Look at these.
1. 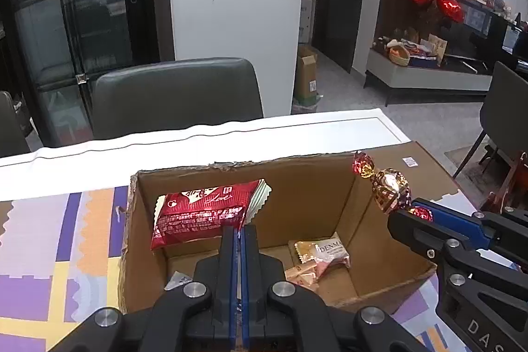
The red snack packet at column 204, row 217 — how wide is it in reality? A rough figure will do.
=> Just about 24 mm.
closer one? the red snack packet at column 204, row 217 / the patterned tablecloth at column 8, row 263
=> The red snack packet, I think.
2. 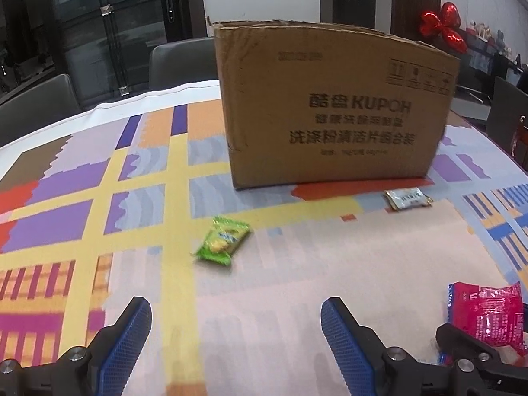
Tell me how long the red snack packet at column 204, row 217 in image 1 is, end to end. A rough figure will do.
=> My estimate is 56 mm.
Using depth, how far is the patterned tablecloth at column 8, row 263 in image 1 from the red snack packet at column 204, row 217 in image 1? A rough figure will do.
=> ~409 mm
